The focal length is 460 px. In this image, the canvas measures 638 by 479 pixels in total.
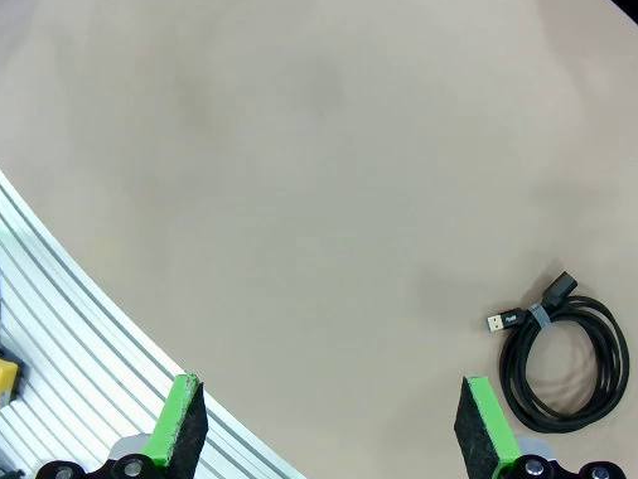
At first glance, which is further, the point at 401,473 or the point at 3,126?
the point at 3,126

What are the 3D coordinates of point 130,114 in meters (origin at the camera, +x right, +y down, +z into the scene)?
(-0.185, -0.126, 0.412)

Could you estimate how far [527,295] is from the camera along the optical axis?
1.234 feet

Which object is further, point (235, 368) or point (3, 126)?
point (3, 126)

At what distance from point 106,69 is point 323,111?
0.769 ft

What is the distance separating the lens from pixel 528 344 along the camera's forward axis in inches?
13.97

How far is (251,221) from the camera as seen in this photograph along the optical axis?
0.396 meters

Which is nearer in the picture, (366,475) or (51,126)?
(366,475)

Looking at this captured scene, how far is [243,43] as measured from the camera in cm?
41.1

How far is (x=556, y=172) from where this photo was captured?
0.383m

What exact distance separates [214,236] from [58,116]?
22.7 centimetres

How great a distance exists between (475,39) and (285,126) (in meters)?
0.205

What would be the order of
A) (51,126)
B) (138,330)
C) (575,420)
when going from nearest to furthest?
1. (575,420)
2. (51,126)
3. (138,330)

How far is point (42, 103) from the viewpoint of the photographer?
1.383 feet

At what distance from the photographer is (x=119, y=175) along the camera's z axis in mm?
408

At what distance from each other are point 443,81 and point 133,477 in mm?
402

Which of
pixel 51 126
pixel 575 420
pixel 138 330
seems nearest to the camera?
pixel 575 420

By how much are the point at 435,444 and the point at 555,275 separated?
0.188 metres

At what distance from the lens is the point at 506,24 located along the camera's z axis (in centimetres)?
39.7

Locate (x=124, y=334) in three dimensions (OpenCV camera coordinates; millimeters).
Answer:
(-252, 120, 544)

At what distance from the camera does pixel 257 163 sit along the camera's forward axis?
400mm

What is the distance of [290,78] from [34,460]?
0.646m

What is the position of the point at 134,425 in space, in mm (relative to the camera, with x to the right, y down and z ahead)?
(-245, 243, 533)
